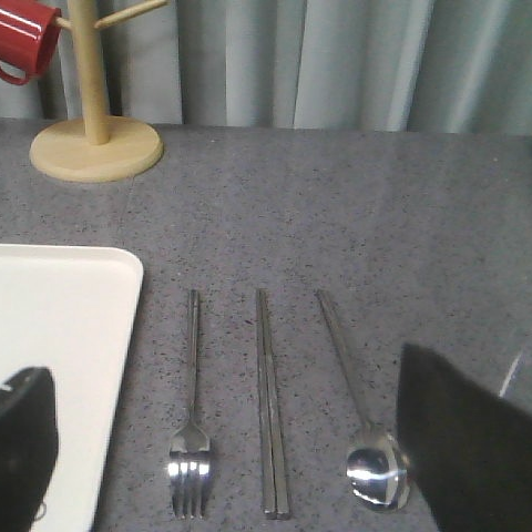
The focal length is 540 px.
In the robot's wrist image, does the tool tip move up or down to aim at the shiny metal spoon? Down.
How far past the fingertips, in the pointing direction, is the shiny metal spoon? 16.5 centimetres.
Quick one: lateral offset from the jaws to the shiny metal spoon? Right 8.9 centimetres.
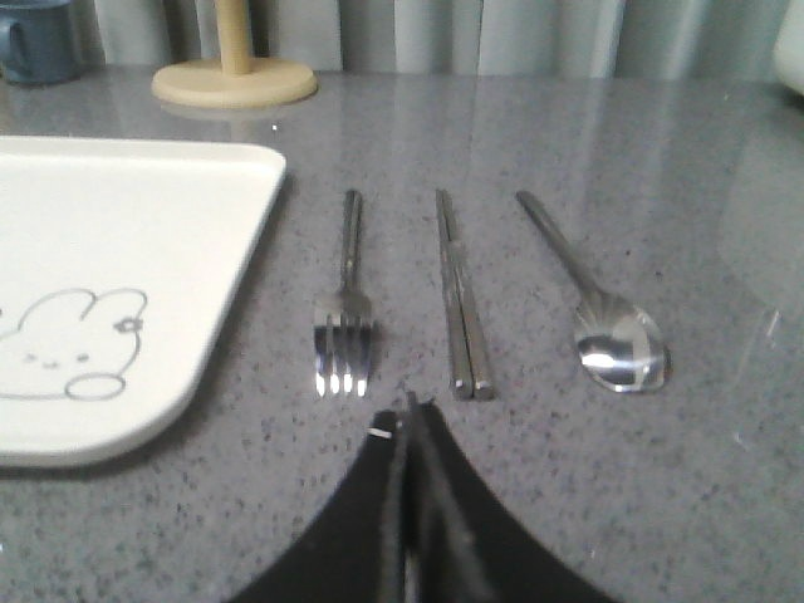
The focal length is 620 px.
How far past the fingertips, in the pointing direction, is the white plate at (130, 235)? 21.4 centimetres.
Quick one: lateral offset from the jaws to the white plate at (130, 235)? Left 14.4 centimetres.
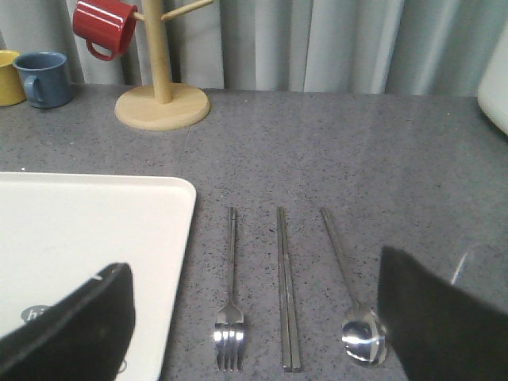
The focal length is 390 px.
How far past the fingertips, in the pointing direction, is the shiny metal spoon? 16.5 centimetres.
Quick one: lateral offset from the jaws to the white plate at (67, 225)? Left 19.9 centimetres.
